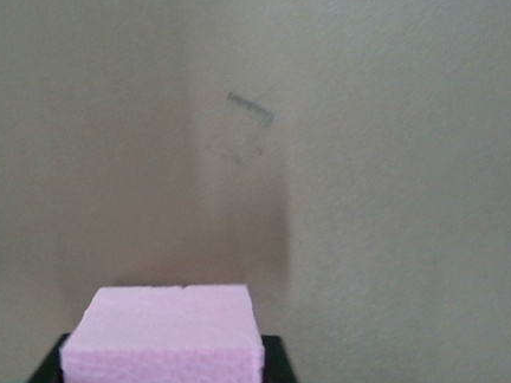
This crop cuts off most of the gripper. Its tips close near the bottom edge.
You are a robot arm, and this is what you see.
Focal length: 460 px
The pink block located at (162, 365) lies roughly 1.7 inches from the fingertips.
